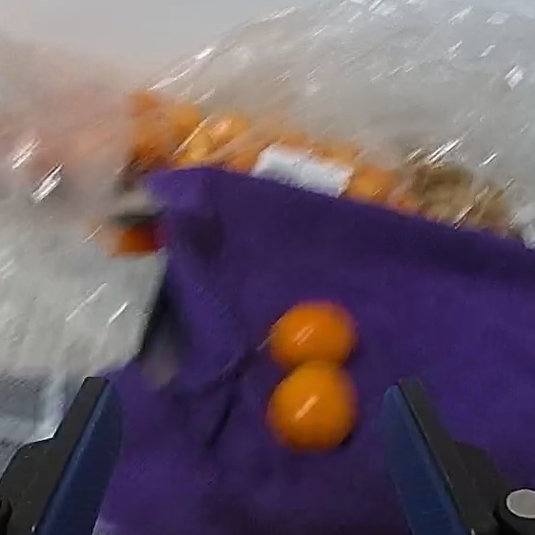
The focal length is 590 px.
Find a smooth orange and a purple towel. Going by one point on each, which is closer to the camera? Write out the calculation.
Smooth orange: at (311, 411), depth ≈ 21.6 cm
Purple towel: at (512, 338), depth ≈ 31.4 cm
Compare the depths: 21.6 < 31.4
Answer: smooth orange
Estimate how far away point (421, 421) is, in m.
0.095
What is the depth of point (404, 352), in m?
0.287
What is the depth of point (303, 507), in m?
0.172
